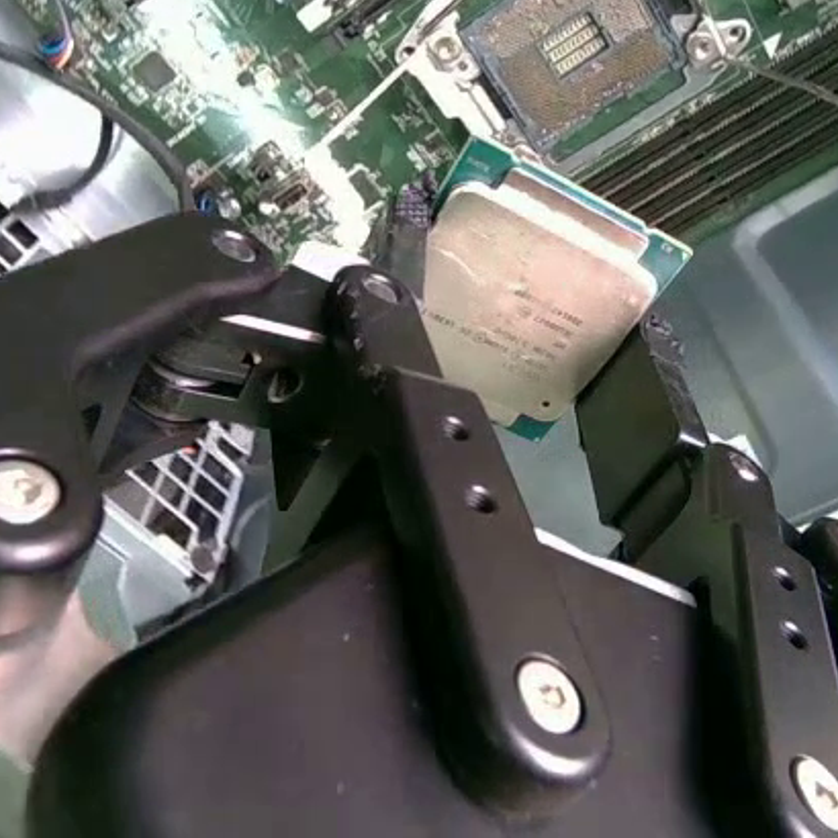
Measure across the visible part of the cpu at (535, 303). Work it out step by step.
Physical size ≈ 4.2 cm
Opposite edges: (426, 243), (616, 347)
Size in pixels = √((616 - 426)² + (347 - 243)²) = 217 px
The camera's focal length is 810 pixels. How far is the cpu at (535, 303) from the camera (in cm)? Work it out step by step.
Depth = focal length × physical size / size in pixels = 810 × 4.2 / 217 = 15.7 cm
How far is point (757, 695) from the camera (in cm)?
7.6
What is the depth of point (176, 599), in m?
0.295
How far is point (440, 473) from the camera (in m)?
0.081
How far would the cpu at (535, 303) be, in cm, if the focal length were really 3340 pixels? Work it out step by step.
Depth = focal length × physical size / size in pixels = 3340 × 4.2 / 217 = 64.6 cm
